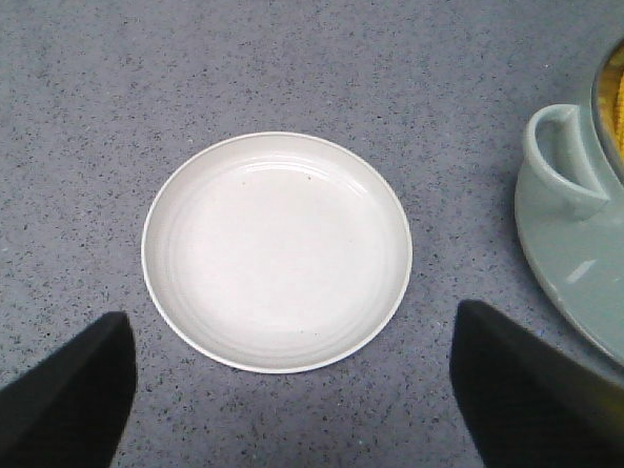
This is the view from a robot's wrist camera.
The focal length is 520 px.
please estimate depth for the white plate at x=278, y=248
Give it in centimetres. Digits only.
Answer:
39.9
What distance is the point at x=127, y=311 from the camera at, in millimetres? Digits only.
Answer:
376
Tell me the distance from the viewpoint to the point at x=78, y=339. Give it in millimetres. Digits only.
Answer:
102
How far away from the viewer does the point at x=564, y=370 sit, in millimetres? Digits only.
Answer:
90
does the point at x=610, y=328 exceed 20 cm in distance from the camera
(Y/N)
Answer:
Y
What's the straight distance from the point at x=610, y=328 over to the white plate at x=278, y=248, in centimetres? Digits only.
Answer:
22.5
